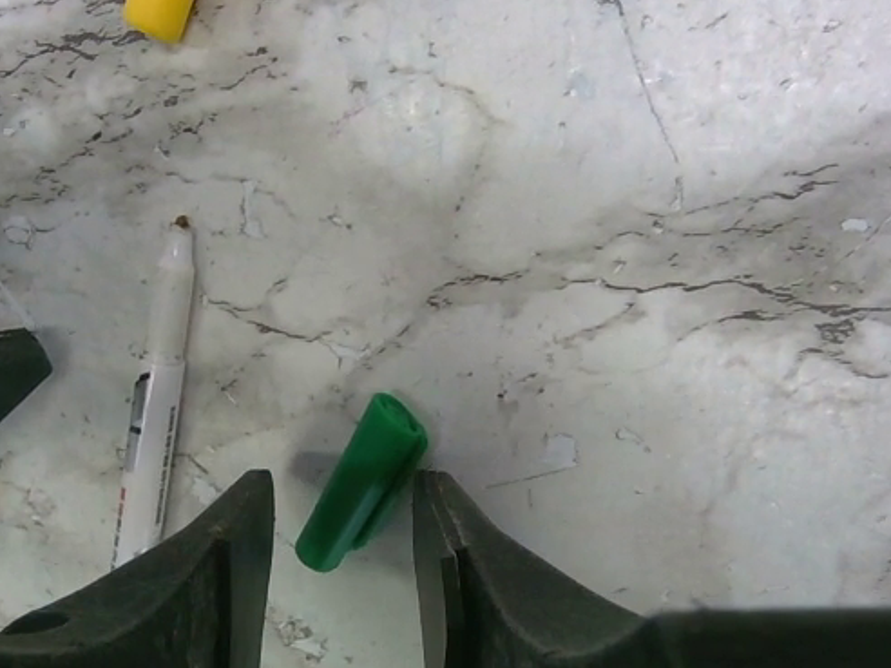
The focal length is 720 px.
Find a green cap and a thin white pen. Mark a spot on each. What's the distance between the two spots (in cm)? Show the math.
Green cap: pixel (386, 448), depth ≈ 14.3 cm
Thin white pen: pixel (153, 429), depth ≈ 15.8 cm
Difference in the image plane ≈ 5.2 cm
Depth difference = 15.8 - 14.3 = 1.5 cm
Total distance = √(difference in the image plane² + depth difference²) = √(5.2² + 1.5²) = 5.4 cm
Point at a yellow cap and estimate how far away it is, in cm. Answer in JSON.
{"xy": [153, 4], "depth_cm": 13.0}
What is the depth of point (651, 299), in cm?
13.0
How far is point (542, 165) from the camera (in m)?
0.128
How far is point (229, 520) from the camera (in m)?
0.111
